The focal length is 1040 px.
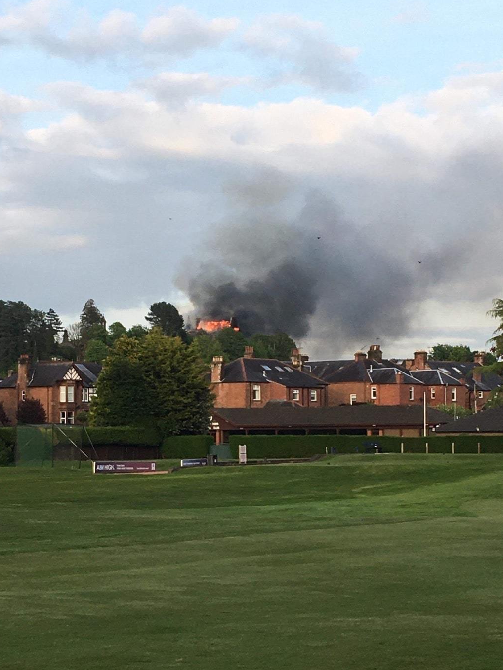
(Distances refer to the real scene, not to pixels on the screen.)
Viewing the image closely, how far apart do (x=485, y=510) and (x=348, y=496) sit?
12647 millimetres

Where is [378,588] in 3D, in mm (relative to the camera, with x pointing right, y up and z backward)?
(1957, -3903, -15987)

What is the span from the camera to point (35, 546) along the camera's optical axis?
2518 centimetres

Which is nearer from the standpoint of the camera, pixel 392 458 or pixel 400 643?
pixel 400 643

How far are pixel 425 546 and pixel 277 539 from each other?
436 cm

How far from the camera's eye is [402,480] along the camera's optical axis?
193ft

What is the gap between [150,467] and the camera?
73.8m

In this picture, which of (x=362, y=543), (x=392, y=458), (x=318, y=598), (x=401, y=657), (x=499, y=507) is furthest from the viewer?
(x=392, y=458)

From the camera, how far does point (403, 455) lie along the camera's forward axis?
77.9 meters

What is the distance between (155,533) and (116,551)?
5.08m

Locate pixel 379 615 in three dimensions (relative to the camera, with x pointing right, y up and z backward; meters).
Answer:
(1.65, -3.62, -13.40)

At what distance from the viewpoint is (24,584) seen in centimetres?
1684

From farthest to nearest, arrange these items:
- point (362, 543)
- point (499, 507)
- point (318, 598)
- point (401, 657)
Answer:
point (499, 507) > point (362, 543) > point (318, 598) > point (401, 657)

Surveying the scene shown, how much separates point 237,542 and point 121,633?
13.1 metres

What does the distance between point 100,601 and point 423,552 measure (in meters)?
8.95

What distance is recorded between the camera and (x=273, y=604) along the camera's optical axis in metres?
14.4

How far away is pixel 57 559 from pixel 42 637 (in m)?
10.0

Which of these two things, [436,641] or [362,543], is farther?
[362,543]

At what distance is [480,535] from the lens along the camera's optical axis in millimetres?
25866

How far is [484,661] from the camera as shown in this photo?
34.5 ft

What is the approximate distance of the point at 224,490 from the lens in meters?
51.3

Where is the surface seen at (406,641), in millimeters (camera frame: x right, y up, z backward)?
(1739, -3433, -11626)

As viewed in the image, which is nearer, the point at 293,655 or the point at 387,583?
the point at 293,655
